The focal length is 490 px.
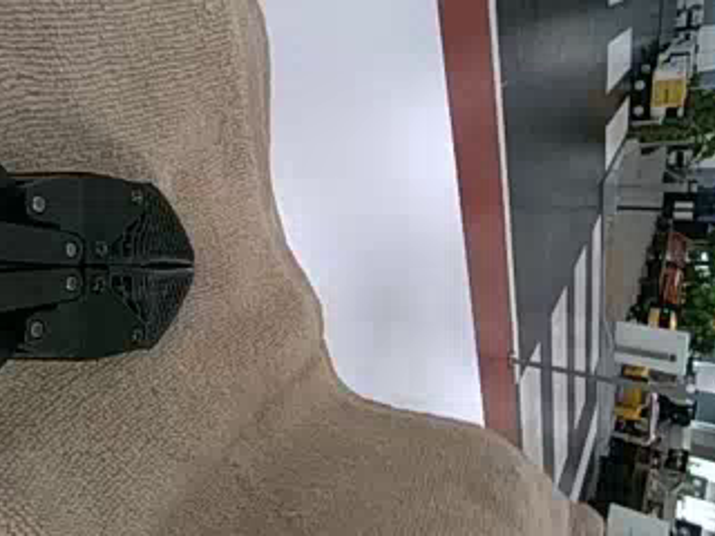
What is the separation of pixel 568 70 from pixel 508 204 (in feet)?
5.855

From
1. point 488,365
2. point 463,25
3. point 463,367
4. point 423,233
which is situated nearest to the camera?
point 423,233

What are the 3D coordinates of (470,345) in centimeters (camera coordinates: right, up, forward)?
(11.5, -7.9, 50.0)

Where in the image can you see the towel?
(253,445)

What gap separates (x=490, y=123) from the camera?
2.793 meters

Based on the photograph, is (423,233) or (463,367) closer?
(423,233)

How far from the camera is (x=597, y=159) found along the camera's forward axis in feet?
18.177

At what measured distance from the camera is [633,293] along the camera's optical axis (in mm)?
9032

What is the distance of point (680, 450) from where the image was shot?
8.235 metres

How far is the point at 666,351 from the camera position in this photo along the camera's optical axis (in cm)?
651.8

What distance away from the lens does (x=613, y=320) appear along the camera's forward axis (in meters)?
7.247

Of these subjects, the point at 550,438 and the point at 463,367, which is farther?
the point at 550,438

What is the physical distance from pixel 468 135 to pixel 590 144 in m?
3.256

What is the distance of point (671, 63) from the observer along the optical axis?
7486 mm

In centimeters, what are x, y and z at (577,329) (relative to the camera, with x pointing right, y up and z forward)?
(242.0, -67.7, 537.3)

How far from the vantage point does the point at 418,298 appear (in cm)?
39.9

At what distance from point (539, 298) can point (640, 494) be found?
569.9 cm

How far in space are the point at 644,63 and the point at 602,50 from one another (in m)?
3.498
